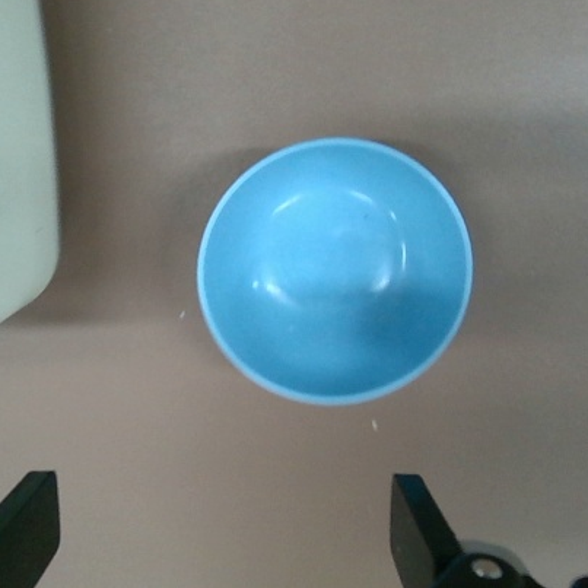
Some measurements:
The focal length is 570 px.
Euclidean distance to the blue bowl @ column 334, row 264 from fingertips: 18.2 cm
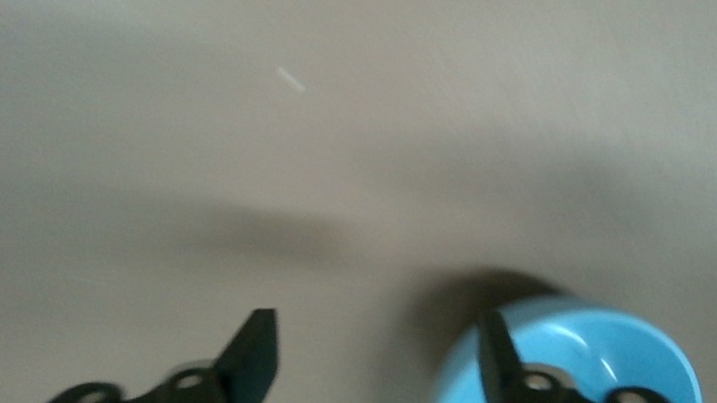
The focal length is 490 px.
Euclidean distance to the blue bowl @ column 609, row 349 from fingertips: 14.2 cm
